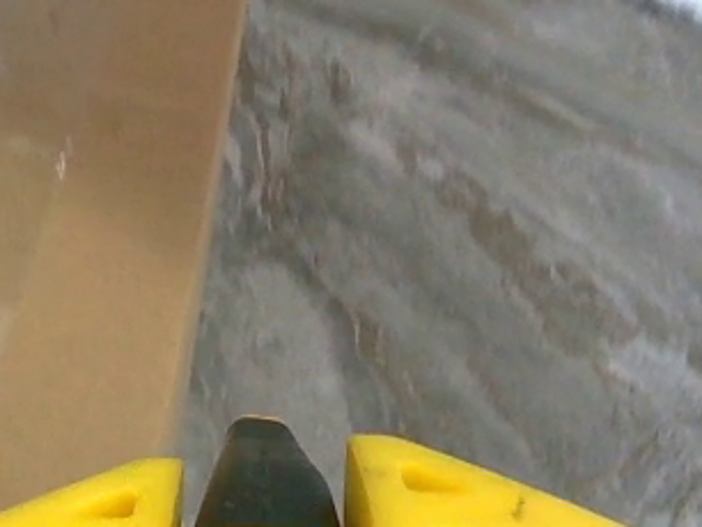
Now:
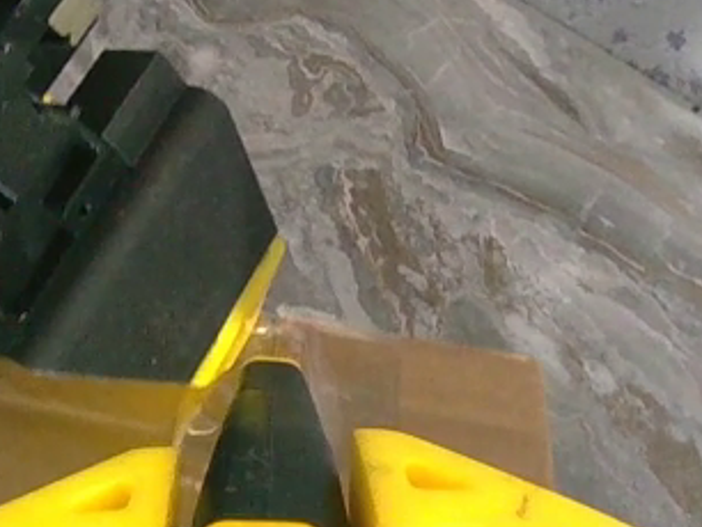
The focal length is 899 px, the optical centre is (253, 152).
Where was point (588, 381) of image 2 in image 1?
[419, 171]
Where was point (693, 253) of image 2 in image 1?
[516, 65]
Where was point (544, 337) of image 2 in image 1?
[382, 138]
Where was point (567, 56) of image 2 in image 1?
out of view
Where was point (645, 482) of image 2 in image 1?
[466, 246]
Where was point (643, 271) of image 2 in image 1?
[471, 82]
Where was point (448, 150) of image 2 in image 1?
out of view
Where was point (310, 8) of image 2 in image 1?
out of view
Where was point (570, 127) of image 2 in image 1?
out of view
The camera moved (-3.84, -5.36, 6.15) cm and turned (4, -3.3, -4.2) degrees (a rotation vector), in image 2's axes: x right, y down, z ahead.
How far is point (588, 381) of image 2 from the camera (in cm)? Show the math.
Same point in image 1: (419, 171)
Lens distortion: small
With the camera's turn undone = (419, 171) rotated by (-4, 3.3, 4.2) degrees = (470, 249)
Parallax in y = 249 - 381 = -132 px
Pixels from centre = 249 - 152 = 97 px
Depth = (focal length * move down - pixels from centre * move ahead) / parallax = (899 * (-5.36) - 97 * 6.15) / (-132) = (-4818.64 - 596.55) / (-132) = -5415.19 / (-132) = 41.0 cm
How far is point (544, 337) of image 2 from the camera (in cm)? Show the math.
Same point in image 1: (382, 138)
Lens distortion: small
With the camera's turn undone = (382, 138) rotated by (-4, 3.3, 4.2) degrees = (434, 212)
Parallax in y = 212 - 337 = -125 px
Pixels from centre = 212 - 152 = 60 px
Depth = (focal length * move down - pixels from centre * move ahead) / parallax = (899 * (-5.36) - 60 * 6.15) / (-125) = (-4818.64 - 369) / (-125) = -5187.64 / (-125) = 41.5 cm
